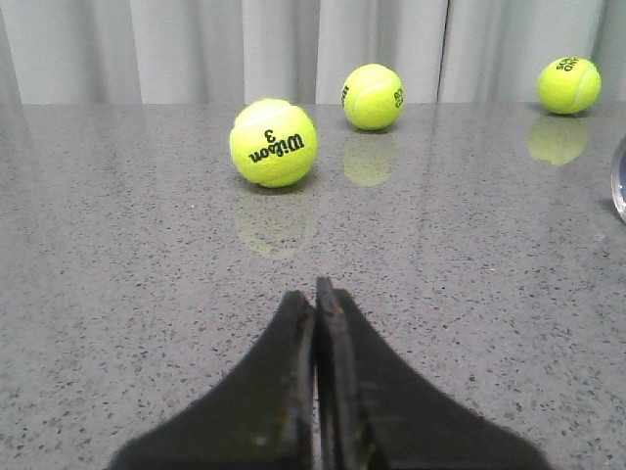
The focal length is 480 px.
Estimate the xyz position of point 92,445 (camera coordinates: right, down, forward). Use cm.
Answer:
(-8.2, 8.5, 17.8)

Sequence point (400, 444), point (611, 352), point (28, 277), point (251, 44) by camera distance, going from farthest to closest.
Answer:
point (251, 44)
point (28, 277)
point (611, 352)
point (400, 444)

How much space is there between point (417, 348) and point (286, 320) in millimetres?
136

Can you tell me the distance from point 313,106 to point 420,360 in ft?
1.575

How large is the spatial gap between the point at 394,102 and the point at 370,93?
0.029 meters

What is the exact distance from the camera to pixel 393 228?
328mm

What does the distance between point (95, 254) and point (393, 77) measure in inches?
13.66

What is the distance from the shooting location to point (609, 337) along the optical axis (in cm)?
22.8

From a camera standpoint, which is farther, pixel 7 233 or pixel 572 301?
pixel 7 233

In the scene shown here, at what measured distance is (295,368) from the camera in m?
0.082

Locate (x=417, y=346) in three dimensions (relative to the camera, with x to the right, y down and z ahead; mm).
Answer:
(48, 62, 223)

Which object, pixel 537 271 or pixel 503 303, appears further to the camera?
pixel 537 271

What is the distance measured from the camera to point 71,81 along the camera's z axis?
645 millimetres

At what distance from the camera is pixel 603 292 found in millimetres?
260

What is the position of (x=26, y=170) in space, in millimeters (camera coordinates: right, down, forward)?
(-257, -38, 433)

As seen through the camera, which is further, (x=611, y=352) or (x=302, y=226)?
(x=302, y=226)

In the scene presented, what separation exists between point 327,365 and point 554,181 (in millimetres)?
362

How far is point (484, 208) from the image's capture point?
35.5cm

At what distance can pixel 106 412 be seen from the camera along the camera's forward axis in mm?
191

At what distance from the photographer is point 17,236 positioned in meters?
0.323

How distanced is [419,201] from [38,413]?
27.3 cm

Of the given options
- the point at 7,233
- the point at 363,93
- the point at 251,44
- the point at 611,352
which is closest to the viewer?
the point at 611,352

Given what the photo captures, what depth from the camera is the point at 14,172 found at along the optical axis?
43.1 cm
